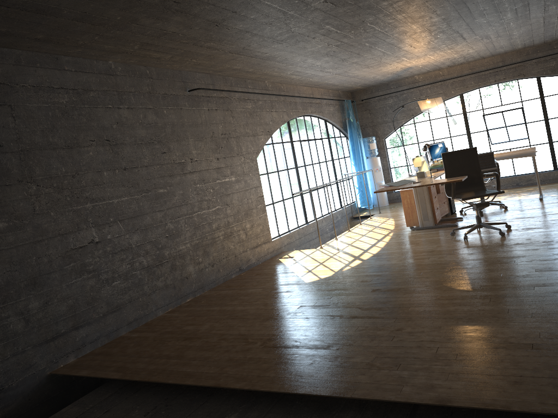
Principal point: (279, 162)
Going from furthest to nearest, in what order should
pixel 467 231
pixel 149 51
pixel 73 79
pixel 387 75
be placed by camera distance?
pixel 387 75
pixel 467 231
pixel 149 51
pixel 73 79

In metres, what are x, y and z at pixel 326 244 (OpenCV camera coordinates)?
(0.68, 1.17, 6.86)

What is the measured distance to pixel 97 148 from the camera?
4363 millimetres

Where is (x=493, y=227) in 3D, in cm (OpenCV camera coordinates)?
(243, 74, 543)

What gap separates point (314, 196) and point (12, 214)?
29447 mm

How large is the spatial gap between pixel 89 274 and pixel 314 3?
9.76 feet

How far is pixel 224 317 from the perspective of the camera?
4233mm

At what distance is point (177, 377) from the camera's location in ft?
10.1

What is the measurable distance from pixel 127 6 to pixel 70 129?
134cm

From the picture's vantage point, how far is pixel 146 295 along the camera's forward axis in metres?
4.57

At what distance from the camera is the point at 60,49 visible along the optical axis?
402 cm

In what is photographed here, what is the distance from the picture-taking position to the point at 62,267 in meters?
3.87

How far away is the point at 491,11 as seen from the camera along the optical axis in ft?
18.0

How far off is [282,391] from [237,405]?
302 millimetres

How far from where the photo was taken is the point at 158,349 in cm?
371

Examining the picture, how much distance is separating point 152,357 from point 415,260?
110 inches

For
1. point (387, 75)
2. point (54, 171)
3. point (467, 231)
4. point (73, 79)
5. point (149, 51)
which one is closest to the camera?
point (54, 171)

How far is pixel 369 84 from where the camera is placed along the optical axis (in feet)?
31.8

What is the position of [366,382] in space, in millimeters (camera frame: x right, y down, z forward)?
(466, 1175, 2565)

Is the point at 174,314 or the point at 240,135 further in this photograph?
the point at 240,135

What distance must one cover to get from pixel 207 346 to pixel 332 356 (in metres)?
1.05

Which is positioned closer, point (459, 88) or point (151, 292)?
point (151, 292)

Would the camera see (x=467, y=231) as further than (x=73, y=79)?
Yes
